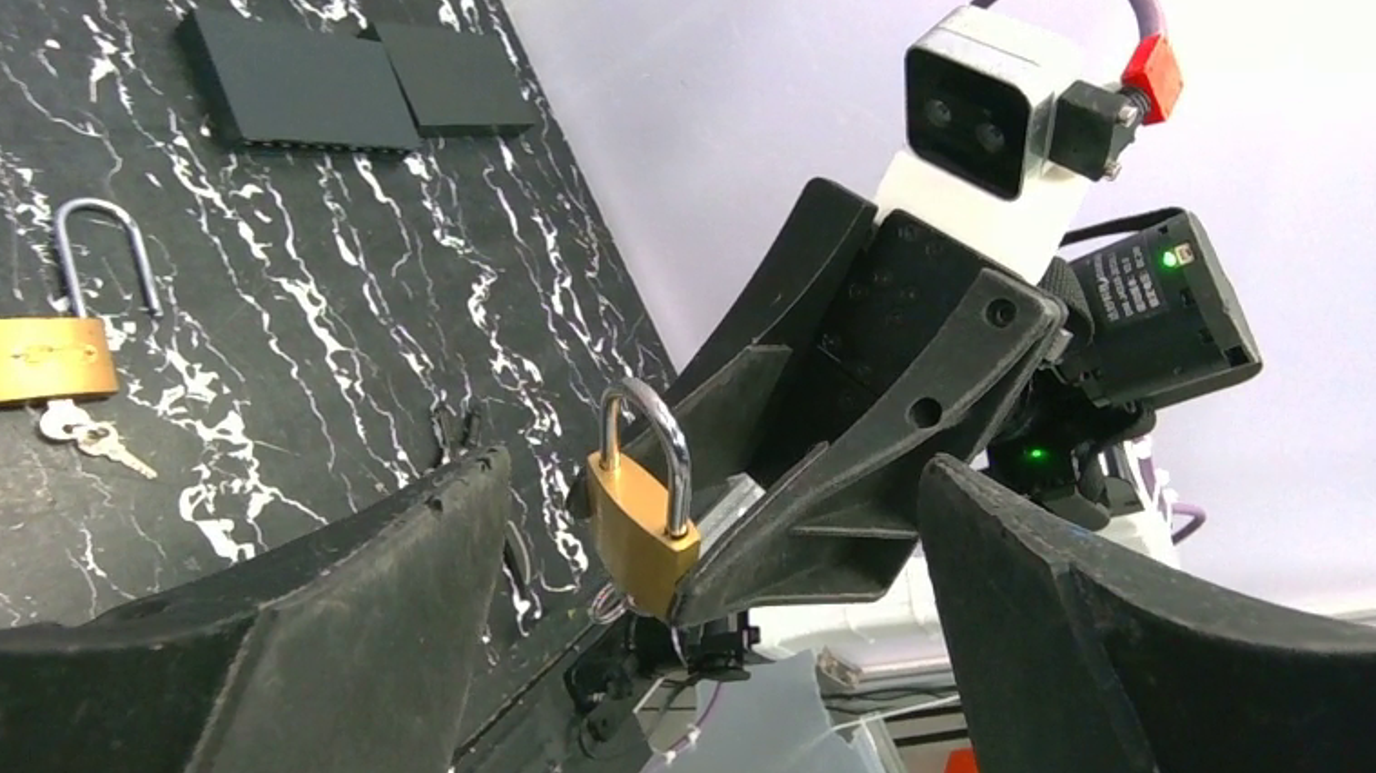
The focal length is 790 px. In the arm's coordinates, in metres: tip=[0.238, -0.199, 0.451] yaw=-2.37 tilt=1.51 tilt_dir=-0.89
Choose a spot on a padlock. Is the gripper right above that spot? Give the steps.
Padlock: pixel (643, 527)
Going straight down, the gripper lands: left of the image
Error right in the image ≈ 0.020 m
Error up in the image ≈ 0.002 m
Image right, in the arm's axes = (cos(yaw), sin(yaw)) = (cos(-2.37), sin(-2.37)) = (-0.717, -0.697)
Image up, in the arm's axes = (-sin(yaw), cos(yaw)) = (0.697, -0.717)
Move = error right × image right + error up × image up = 0.020 × (-0.717, -0.697) + 0.002 × (0.697, -0.717) = (-0.013, -0.015) m
New position = tip + move = (0.238, -0.199) + (-0.013, -0.015) = (0.225, -0.214) m
Distance to move = √((-0.013)² + (-0.015)²) = 0.01985 m
Lined up (within 0.02 m)? 0.01985 < 0.02, so yes
